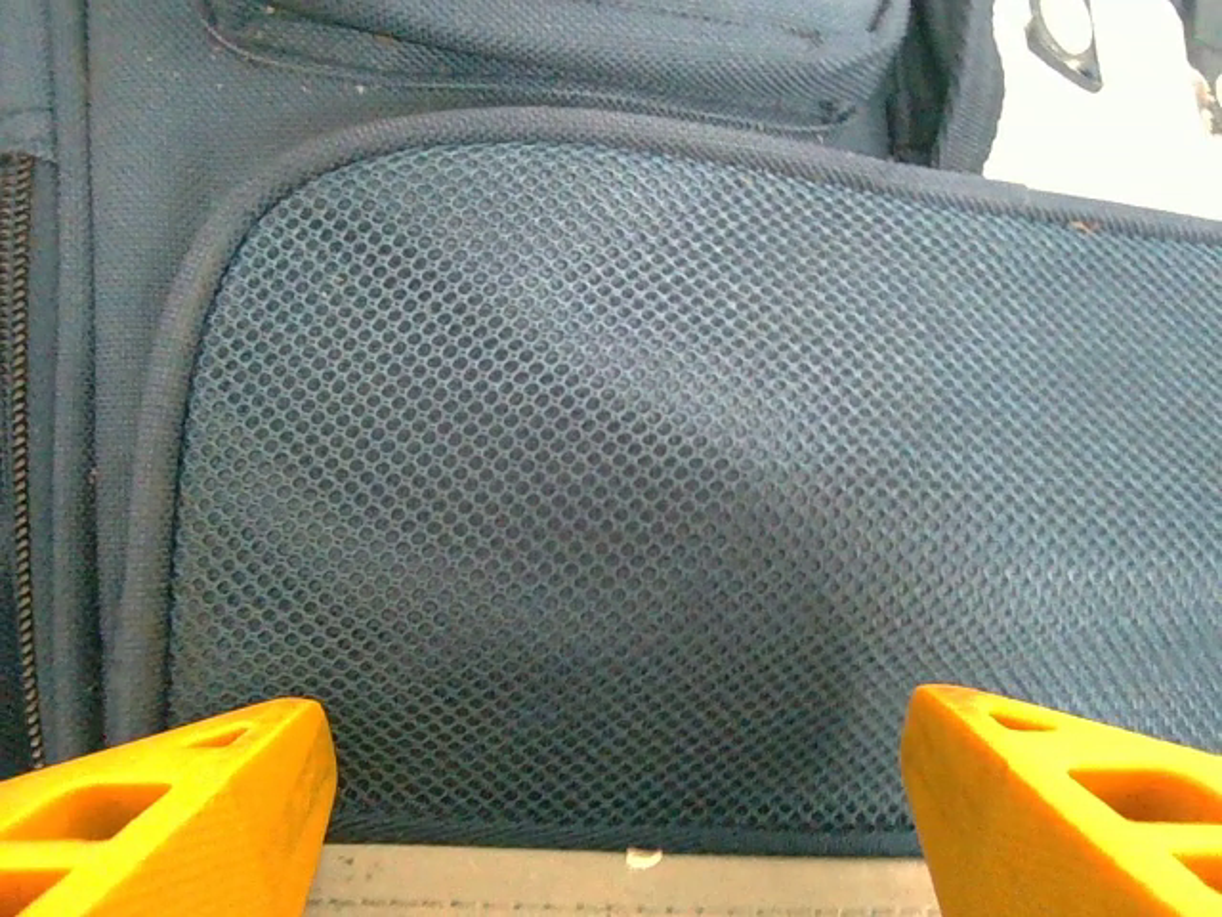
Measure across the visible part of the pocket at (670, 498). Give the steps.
Actual size ≈ 10.1 cm
Endpoints: (659, 845), (682, 125)
Apparent size = √((682 − 659)² + (845 − 125)²) = 720 px
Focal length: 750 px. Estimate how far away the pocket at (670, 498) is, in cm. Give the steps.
Distance from the camera = focal length × actual size / apparent size = 750 × 10.1 / 720 = 10.5 cm
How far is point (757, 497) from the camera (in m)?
0.099
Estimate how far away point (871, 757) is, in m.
0.105
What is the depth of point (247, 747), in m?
0.078
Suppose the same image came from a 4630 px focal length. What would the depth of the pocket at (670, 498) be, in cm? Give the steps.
Distance from the camera = focal length × actual size / apparent size = 4630 × 10.1 / 720 = 64.9 cm
